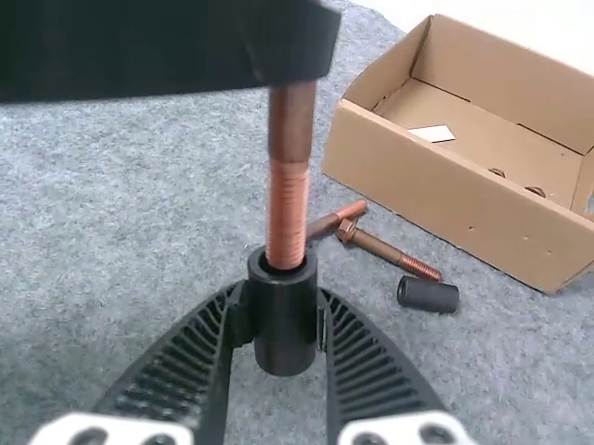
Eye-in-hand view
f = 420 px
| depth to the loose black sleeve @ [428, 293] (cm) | 26.1 |
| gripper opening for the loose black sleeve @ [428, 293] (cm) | 2.0 |
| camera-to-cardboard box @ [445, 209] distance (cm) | 29.0 |
